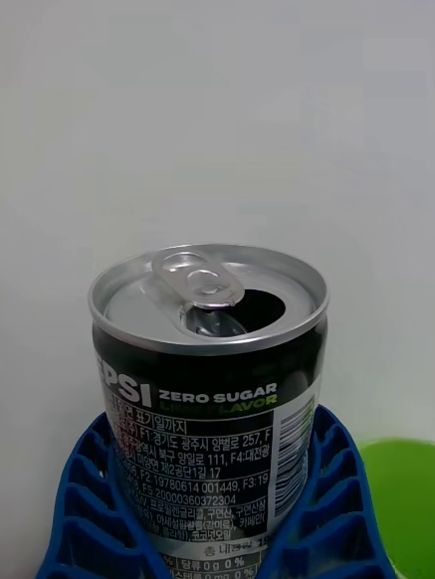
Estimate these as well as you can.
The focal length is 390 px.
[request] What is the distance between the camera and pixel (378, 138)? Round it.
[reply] 26 cm
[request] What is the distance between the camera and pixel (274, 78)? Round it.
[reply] 22 cm
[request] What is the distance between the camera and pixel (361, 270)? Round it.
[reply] 29 cm
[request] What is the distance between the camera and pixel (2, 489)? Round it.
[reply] 22 cm
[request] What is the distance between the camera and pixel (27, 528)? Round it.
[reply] 23 cm
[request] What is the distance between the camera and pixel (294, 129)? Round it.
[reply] 23 cm
